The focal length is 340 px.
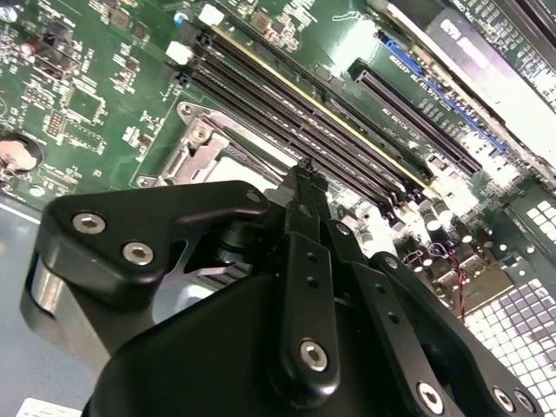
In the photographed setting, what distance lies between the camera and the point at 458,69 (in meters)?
0.100

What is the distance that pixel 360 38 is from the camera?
0.519 feet

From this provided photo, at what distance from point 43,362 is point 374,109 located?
8.43 inches

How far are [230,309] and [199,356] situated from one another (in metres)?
0.014

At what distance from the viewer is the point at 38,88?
17.5 centimetres

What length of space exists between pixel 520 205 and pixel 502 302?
0.196 feet

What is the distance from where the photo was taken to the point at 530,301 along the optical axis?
19.5 centimetres

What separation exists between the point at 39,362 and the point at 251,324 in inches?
6.34

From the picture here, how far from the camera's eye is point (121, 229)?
0.245 feet

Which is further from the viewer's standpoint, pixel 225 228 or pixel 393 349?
pixel 225 228

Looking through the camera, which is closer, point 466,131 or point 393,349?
point 393,349

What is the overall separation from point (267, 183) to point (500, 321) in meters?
0.161

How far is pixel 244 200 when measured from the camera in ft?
0.356

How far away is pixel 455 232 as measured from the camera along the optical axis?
226 millimetres

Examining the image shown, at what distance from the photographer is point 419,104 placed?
0.176 meters

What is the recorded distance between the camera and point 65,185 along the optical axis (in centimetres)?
21.1

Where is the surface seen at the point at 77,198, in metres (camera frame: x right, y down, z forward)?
(-0.045, -0.002, 0.077)

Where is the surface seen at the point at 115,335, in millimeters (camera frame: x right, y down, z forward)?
(-31, 25, 65)

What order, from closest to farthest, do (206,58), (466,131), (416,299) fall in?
(416,299) → (206,58) → (466,131)

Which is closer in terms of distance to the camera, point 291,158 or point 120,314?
point 120,314

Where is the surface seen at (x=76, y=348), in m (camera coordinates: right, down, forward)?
(-0.042, 0.029, 0.070)

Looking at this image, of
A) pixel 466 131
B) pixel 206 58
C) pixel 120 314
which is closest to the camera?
pixel 120 314

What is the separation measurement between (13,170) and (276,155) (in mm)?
154
